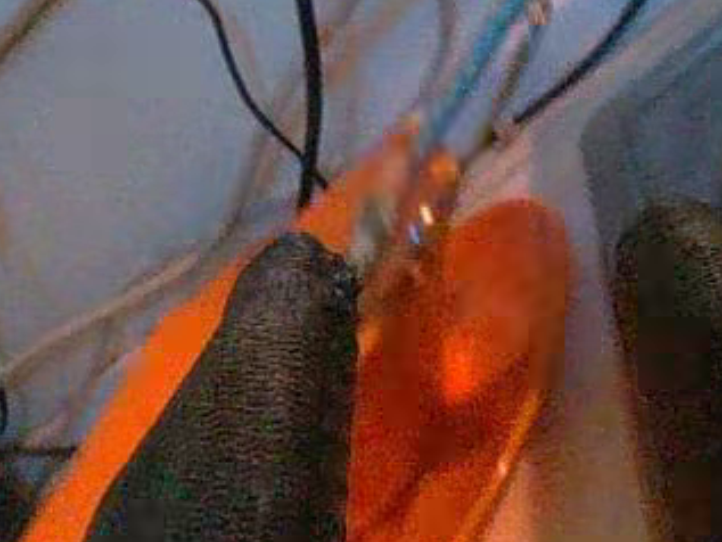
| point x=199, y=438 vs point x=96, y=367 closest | point x=199, y=438 |
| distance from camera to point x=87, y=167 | 48.2 centimeters |
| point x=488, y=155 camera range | 42.0 centimeters |
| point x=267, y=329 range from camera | 7.9 centimeters |
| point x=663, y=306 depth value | 8.5 centimeters |
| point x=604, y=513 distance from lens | 20.8 centimeters |
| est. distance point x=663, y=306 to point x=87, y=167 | 43.5 centimeters |
